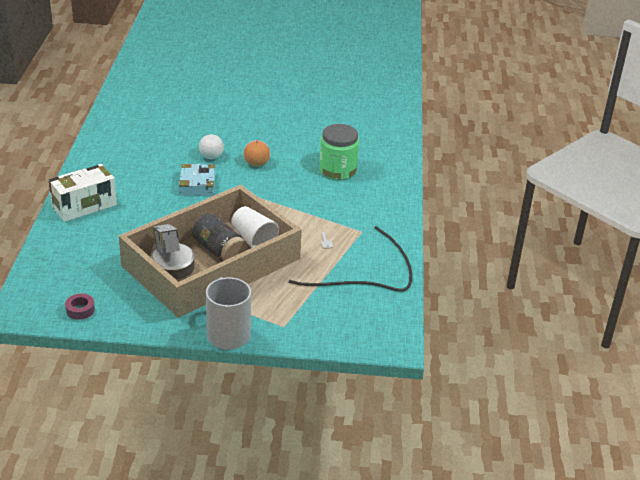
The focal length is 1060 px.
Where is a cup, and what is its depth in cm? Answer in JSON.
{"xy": [254, 226], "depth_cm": 209.6}
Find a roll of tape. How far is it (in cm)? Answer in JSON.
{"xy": [80, 311], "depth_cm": 197.5}
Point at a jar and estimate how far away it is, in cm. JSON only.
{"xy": [339, 151], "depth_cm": 235.2}
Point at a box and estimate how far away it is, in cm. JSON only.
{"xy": [166, 238], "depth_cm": 204.7}
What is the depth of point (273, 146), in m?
2.50
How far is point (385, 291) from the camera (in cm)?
209.3
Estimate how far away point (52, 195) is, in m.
2.24
